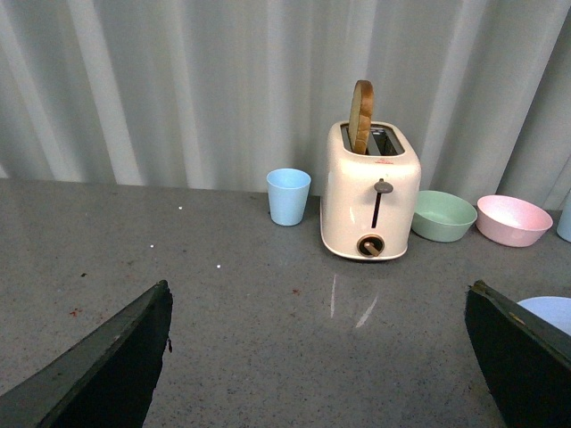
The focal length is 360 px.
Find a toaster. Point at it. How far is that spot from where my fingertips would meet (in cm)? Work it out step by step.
Where the fingertips would meet: at (316, 294), depth ≈ 10.2 cm
Toaster: at (371, 187), depth ≈ 48.0 cm
Forward = object depth − fingertip depth = 48.0 − 10.2 = 37.8 cm
Right of the fingertips ≈ 10.7 cm
Down from the fingertips ≈ -6.4 cm
Straight-line distance = √(forward² + right² + down²) = √(37.8² + 10.7² + (-6.4)²) = 39.8 cm
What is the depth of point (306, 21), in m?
0.598
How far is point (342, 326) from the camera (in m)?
0.446
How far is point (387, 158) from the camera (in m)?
0.495
